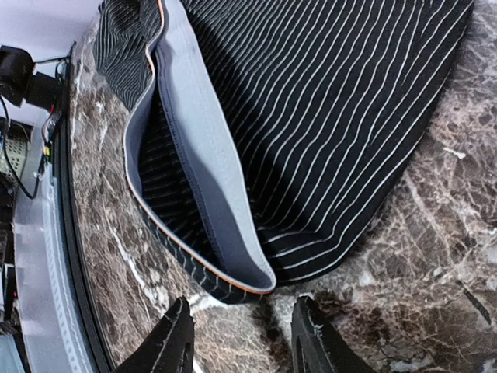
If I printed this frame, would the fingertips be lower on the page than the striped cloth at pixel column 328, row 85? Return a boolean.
True
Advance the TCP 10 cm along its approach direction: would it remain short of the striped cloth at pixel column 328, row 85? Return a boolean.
False
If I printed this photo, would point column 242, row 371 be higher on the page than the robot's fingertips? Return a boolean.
False
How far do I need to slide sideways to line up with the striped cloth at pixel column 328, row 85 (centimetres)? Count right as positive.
3.5
